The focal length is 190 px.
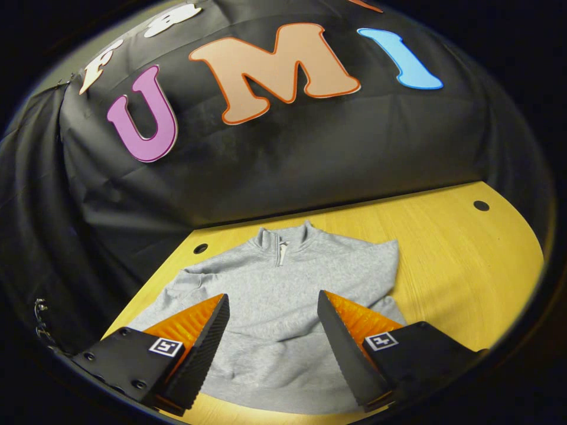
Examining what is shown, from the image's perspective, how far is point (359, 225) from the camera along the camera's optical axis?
0.43m

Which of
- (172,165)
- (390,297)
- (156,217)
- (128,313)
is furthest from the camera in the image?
(156,217)

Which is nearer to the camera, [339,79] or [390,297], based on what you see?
[390,297]

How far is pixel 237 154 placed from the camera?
0.48 m

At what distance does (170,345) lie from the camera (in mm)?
56

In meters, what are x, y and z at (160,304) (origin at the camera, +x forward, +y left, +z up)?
(0.305, 0.265, -0.231)

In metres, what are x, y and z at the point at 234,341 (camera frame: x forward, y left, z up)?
(0.226, 0.073, -0.230)

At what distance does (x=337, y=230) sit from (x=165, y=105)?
23.68 inches

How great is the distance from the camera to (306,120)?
16.68 inches

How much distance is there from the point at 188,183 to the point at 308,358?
585 mm

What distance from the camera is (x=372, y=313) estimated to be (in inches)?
3.90

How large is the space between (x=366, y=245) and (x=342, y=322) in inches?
10.92

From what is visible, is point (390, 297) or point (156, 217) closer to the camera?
point (390, 297)

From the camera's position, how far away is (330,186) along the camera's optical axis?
0.51 metres

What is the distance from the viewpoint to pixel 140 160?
1.559 feet

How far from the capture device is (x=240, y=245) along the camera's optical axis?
472 millimetres

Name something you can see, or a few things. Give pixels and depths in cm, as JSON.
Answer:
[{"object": "sweatshirt", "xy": [275, 294], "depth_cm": 30.2}, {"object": "zip collar", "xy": [281, 239], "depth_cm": 46.3}]

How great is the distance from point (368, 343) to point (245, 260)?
386 millimetres
